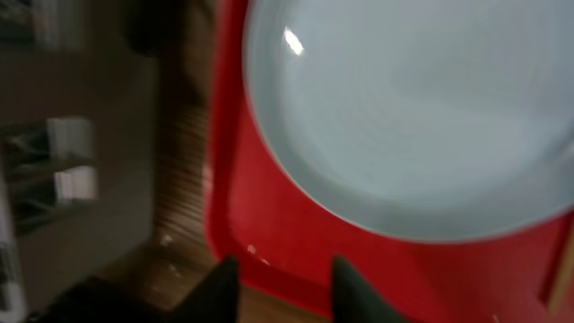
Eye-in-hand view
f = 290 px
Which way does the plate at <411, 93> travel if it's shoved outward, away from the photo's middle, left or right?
right
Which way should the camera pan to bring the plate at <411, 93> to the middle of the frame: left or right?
right
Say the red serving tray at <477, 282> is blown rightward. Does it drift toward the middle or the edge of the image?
the edge
